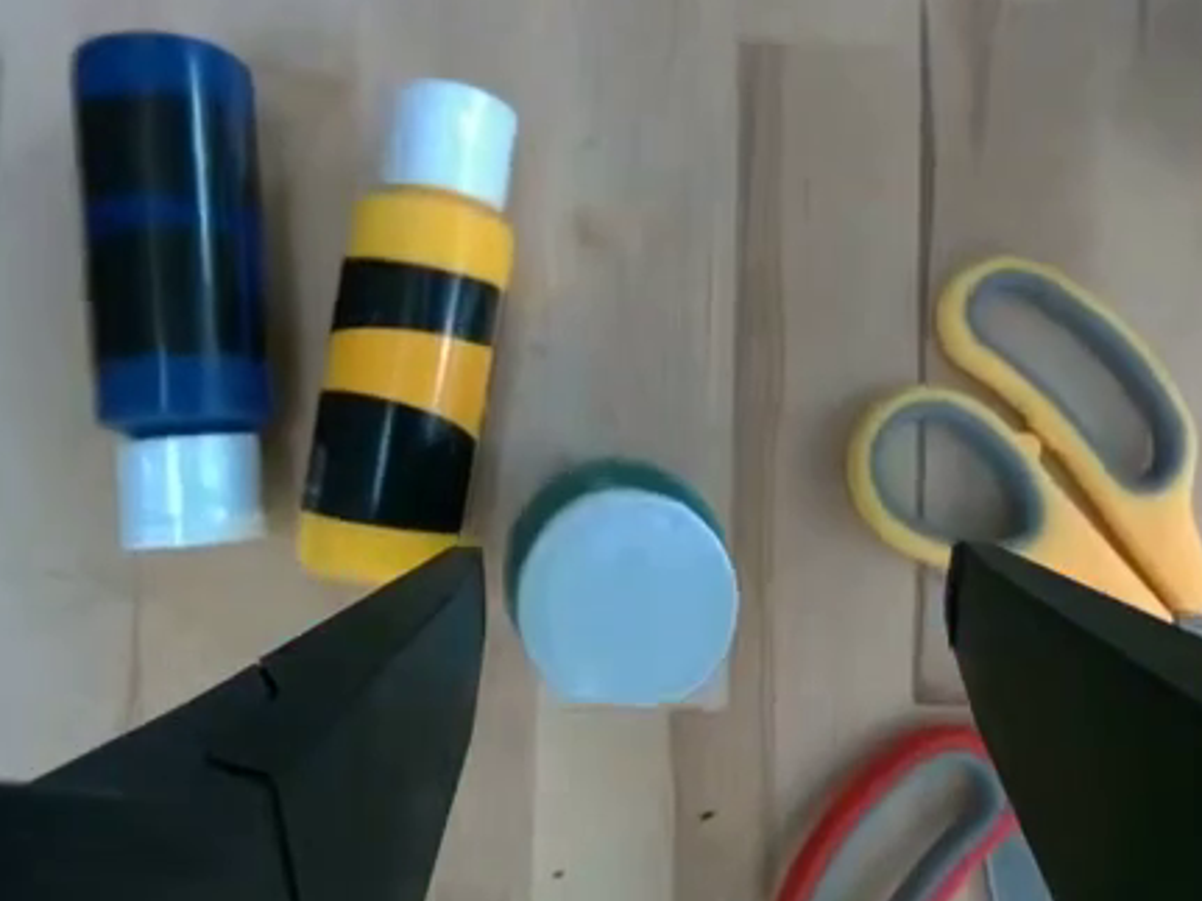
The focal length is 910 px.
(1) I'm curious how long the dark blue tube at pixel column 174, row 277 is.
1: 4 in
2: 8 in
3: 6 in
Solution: 1
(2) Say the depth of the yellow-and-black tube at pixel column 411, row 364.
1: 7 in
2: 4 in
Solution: 1
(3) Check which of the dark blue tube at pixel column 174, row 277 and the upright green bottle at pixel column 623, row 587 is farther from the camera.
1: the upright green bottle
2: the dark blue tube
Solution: 2
